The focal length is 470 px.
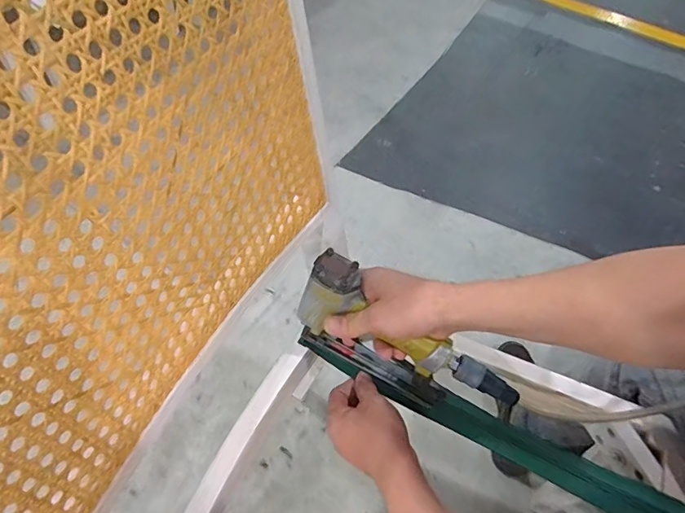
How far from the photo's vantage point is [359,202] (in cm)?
128.0

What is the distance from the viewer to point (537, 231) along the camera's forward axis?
1.30 meters

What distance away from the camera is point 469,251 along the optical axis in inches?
49.05

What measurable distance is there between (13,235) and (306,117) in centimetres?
25.0

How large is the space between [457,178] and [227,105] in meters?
1.13

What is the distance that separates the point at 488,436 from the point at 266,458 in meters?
0.51

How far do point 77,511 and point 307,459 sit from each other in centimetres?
67.7

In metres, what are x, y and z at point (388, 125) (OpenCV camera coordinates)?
(0.142, -0.405, 1.448)

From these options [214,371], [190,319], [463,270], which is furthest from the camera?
[463,270]

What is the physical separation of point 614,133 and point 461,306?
150.7cm

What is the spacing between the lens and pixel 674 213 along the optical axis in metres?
1.37

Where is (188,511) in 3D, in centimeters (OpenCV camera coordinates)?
(-15.5, 25.8, 47.3)

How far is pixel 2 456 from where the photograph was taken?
23.8cm

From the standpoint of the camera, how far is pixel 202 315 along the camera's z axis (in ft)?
1.21

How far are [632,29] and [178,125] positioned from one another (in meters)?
2.37

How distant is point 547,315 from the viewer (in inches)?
16.05

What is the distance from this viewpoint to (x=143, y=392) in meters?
0.33

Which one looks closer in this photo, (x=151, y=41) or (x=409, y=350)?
(x=151, y=41)

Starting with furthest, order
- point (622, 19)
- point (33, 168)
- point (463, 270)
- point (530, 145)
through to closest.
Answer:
point (622, 19) > point (530, 145) > point (463, 270) > point (33, 168)

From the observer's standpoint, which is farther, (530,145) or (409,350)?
(530,145)

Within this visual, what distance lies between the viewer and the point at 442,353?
495 mm

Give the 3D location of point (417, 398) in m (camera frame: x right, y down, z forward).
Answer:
(0.089, 0.169, 0.555)

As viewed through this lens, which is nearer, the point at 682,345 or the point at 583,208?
the point at 682,345
